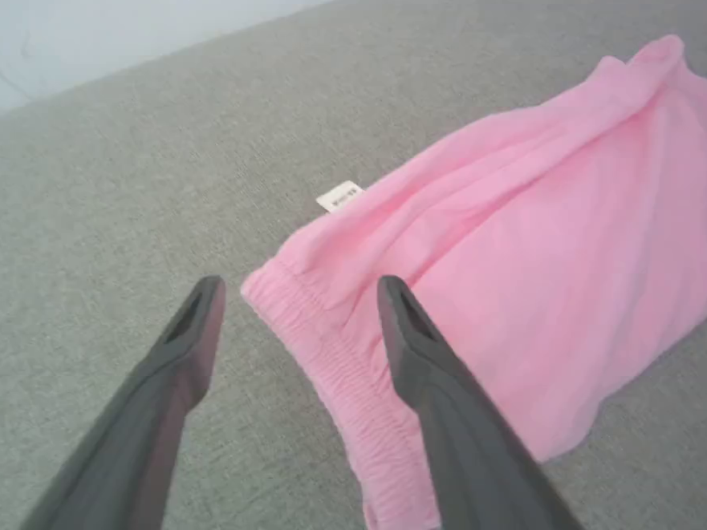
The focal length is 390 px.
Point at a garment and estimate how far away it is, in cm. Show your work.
Pixel: (572, 228)
Edge pixels: (464, 127), (627, 382)
Apparent span = √((627 - 464)² + (382 - 127)²) = 303 px
Actual span ≈ 15.2 cm
Distance = focal length · actual span / apparent span = 390 · 15.2 / 303 = 19.6 cm
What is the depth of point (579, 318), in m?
0.18
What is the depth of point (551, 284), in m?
0.18
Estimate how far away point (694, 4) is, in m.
0.38
